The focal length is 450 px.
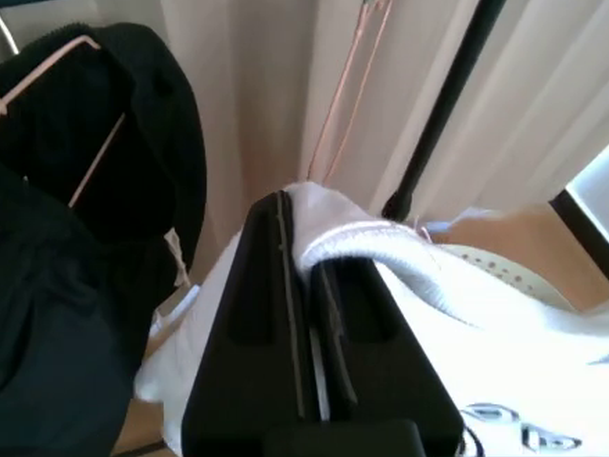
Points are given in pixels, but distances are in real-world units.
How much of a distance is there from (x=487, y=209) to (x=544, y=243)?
27.0cm

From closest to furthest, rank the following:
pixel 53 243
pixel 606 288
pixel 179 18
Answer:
pixel 53 243
pixel 179 18
pixel 606 288

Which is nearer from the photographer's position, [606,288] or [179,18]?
[179,18]

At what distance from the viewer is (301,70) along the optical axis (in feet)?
2.634

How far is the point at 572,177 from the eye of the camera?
5.270 ft

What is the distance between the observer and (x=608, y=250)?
5.335 feet

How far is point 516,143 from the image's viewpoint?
1.279 meters

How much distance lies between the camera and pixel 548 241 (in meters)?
1.702

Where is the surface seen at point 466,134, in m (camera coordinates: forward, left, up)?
(1.150, -0.388, 0.230)

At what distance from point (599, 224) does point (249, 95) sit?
1.380 m

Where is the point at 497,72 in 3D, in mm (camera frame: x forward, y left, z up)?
(984, -395, 323)

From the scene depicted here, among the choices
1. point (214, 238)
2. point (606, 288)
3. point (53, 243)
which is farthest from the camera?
point (606, 288)

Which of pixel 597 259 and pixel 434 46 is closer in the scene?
pixel 434 46

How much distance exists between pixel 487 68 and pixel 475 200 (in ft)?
2.050

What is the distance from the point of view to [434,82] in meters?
0.939

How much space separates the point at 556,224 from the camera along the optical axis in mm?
1749

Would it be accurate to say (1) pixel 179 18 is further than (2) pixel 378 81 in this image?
No

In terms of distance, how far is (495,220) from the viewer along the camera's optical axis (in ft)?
5.682

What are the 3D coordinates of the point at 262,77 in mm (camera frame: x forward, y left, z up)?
(791, 75, 264)

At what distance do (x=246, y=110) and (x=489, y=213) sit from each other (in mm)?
1109

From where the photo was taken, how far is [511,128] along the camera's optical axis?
3.920 ft

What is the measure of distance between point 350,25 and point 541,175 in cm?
102.7

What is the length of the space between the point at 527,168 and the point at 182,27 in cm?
115.4
